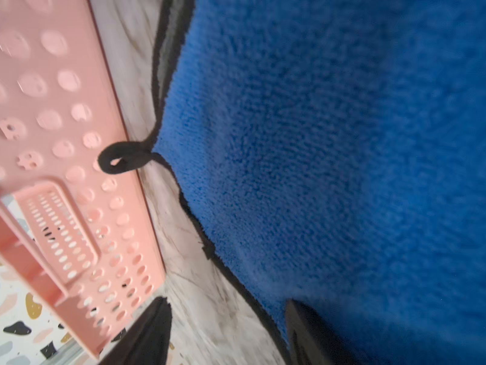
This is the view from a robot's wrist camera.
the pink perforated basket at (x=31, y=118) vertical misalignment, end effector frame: up 0.073 meters
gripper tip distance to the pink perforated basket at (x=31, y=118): 0.123 meters
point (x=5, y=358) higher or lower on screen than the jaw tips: lower
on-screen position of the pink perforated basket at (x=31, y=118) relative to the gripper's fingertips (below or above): above
